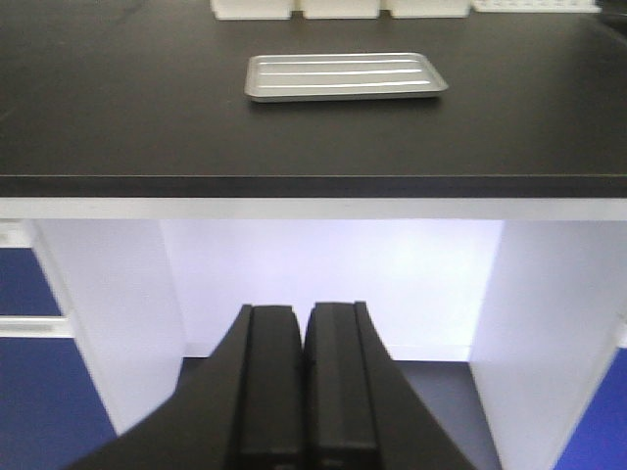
In the actual world, the tray located at (344, 76) is how far from the surface at (411, 303)?
(A) 106.4 cm
(B) 65.0 cm
Answer:
B
In the actual world, the surface at (285, 277) is how far from the surface at (411, 452)?
(A) 100.9 cm
(B) 28.5 cm
(C) 43.4 cm
(D) 66.2 cm
Answer:
A
In the actual world, the surface at (140, 293) is how far from the surface at (268, 129)?
(A) 10.7 cm
(B) 22.3 cm
(C) 96.7 cm
(D) 46.4 cm
Answer:
D
